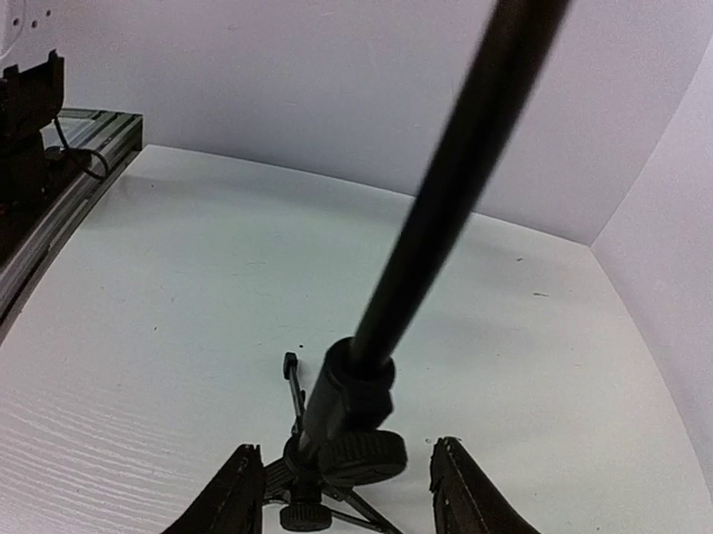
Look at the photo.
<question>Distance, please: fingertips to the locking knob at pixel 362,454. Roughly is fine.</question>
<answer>I estimate 1 cm.</answer>
